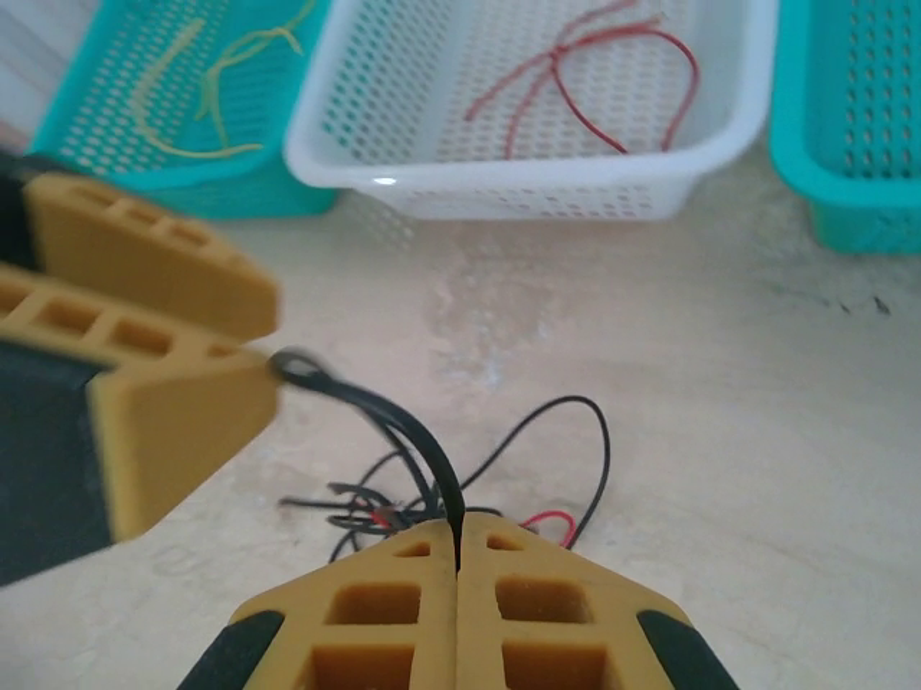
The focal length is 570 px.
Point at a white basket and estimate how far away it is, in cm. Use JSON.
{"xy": [379, 128], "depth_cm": 40.3}
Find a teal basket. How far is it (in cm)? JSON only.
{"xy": [91, 130], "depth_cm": 48.4}
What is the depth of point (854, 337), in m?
0.298
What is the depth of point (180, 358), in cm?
10.3
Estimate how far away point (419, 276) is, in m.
0.407
